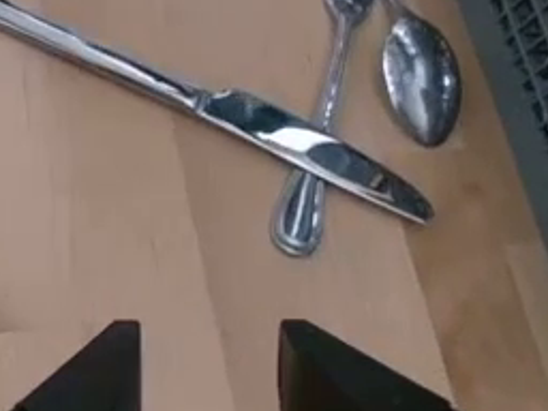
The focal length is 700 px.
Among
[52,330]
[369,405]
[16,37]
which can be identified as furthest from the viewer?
[16,37]

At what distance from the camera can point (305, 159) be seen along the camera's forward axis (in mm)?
304

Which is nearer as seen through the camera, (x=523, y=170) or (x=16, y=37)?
(x=16, y=37)

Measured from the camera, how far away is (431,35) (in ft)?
1.153

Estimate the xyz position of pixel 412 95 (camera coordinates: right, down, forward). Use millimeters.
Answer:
(62, -51, 340)

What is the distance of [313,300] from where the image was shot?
0.286 meters

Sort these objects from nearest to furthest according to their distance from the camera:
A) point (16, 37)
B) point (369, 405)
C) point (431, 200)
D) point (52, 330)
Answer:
point (369, 405) → point (52, 330) → point (16, 37) → point (431, 200)

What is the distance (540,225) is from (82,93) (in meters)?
0.217

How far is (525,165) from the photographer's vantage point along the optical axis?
13.80 inches

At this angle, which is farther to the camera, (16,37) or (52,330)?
(16,37)

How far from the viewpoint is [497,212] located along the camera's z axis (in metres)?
0.339

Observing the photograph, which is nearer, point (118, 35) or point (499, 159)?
point (118, 35)

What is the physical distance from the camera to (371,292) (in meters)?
0.298

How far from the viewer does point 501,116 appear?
36.2 cm

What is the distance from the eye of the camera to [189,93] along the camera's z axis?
29.4 centimetres

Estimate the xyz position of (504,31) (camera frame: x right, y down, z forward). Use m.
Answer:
(0.107, -0.083, 0.359)

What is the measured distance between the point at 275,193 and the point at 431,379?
9.9 centimetres

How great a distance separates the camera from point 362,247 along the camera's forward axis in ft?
0.998

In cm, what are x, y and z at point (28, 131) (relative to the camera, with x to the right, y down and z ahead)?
(-9.7, -3.0, 26.5)

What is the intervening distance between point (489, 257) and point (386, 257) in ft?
0.169

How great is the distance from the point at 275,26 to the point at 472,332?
0.161m

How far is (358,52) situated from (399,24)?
2.6 centimetres

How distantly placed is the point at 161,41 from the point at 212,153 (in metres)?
0.056
